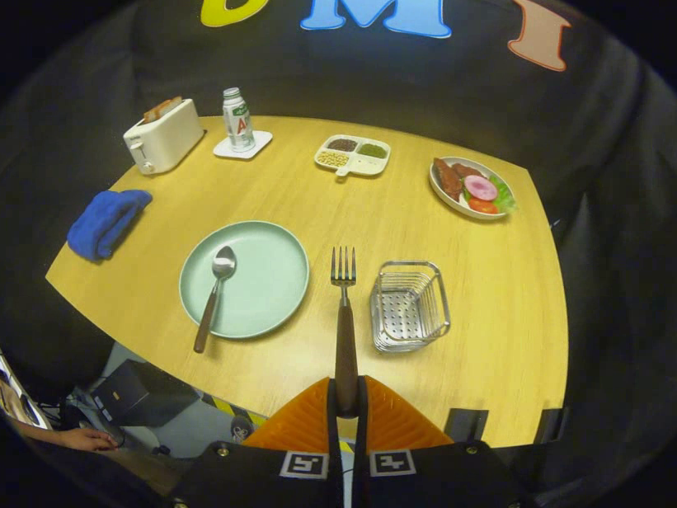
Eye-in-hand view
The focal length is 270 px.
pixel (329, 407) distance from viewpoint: 101mm
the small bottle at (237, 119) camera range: 526mm
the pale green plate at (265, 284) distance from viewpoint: 389mm
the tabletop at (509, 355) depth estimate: 315mm
